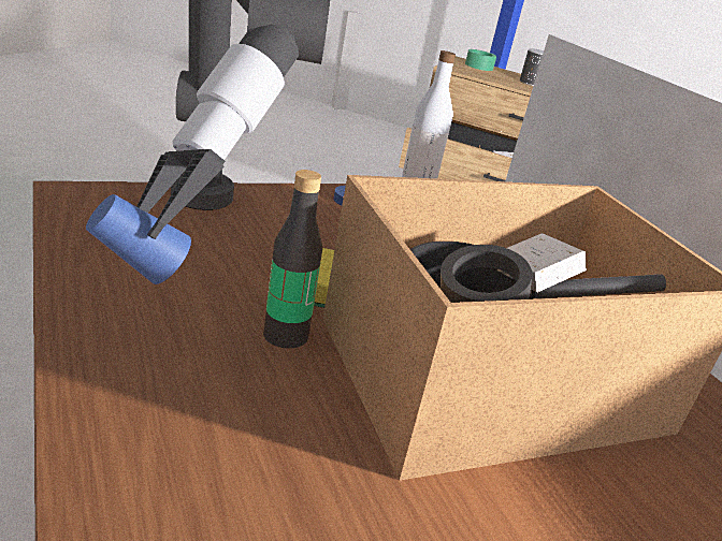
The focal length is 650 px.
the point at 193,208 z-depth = 115.5 centimetres
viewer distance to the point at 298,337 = 85.0 centimetres
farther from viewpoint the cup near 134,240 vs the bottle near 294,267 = The bottle
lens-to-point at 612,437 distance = 78.1 centimetres
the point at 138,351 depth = 80.1 centimetres
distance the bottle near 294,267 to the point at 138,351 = 21.3 centimetres
